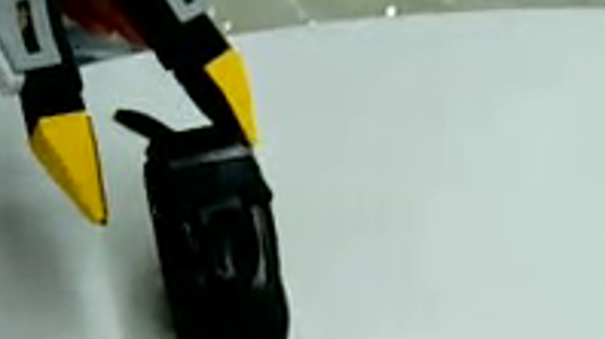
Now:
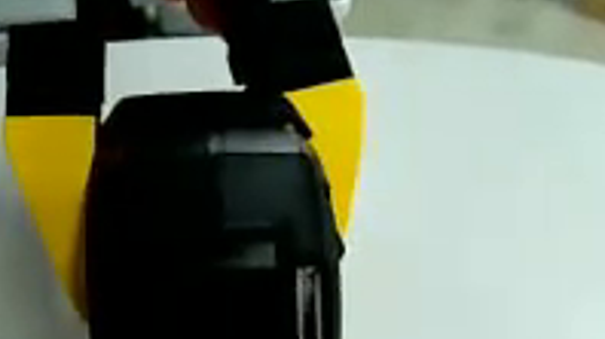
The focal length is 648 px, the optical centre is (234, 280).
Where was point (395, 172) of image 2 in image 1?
[299, 128]
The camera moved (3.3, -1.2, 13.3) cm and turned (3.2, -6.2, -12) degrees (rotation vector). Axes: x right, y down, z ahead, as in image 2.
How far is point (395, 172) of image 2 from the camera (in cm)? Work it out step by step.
In image 1: (299, 128)
Lens distortion: small
Without the rotation = (299, 128) rotated by (-3.2, 6.2, 12) degrees = (396, 187)
Shift in y = 187 - 172 = 15 px
Pixels from centre = 187 - 280 = -93 px
Depth = (focal length * move down - pixels from centre * move ahead) / shift = (648 * (-1.2) - (-93) * 13.3) / 15 = (-777.6 - (-1236.9)) / 15 = 459.3 / 15 = 30.6 cm
